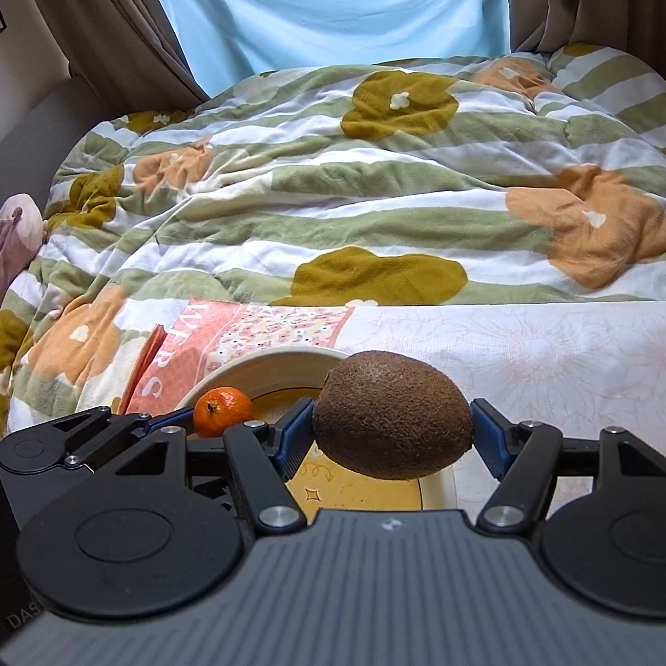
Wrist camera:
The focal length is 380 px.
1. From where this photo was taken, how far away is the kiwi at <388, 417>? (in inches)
I'd estimate 4.5 in.
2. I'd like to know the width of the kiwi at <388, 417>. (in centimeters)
5.4 cm or so.
